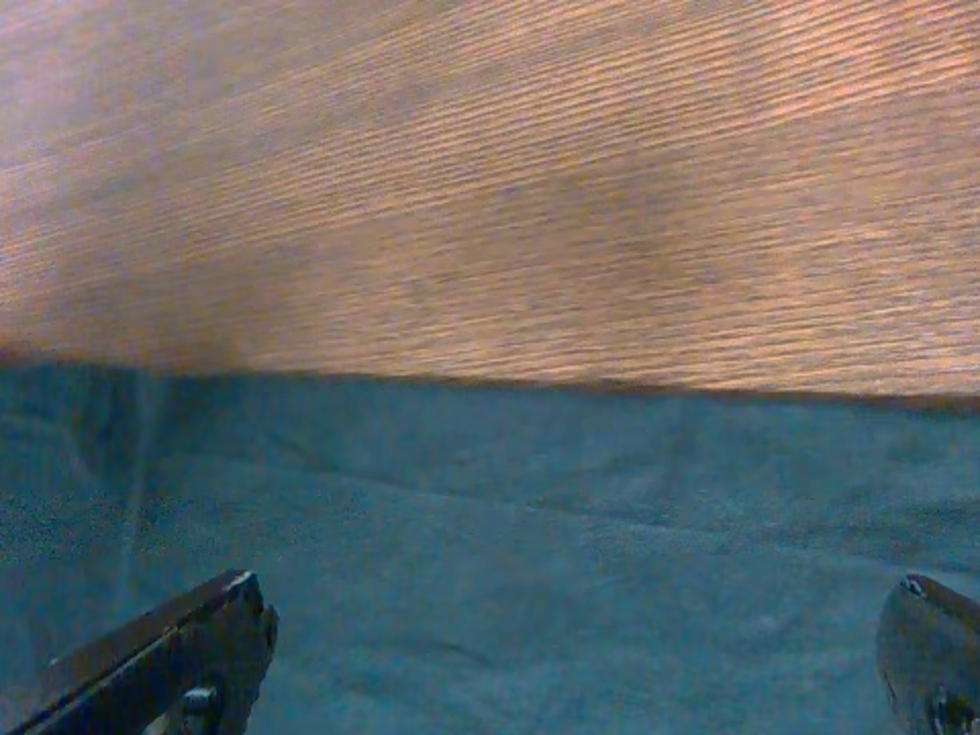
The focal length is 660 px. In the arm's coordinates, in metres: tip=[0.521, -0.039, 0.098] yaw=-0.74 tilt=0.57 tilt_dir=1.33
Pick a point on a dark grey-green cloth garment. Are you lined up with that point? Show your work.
Dark grey-green cloth garment: at (550, 560)
Where the gripper would land: (679, 508)
Gap right in the picture ≈ -0.040 m
Gap up in the picture ≈ -0.017 m
Picture right, in the arm's axes = (cos(yaw), sin(yaw)) = (cos(-0.74), sin(-0.74)) = (0.738, -0.674)
Picture up, in the arm's axes = (-sin(yaw), cos(yaw)) = (0.674, 0.738)
Move = gap right × picture right + gap up × picture up = -0.040 × (0.738, -0.674) + (-0.017) × (0.674, 0.738) = (-0.041, 0.014) m
New position = tip + move = (0.521, -0.039) + (-0.041, 0.014) = (0.480, -0.025) m
Length of the move = √((-0.041)² + 0.014²) = 0.043 m
Lined up (within 0.02 m)? 0.043 ≥ 0.02, so no
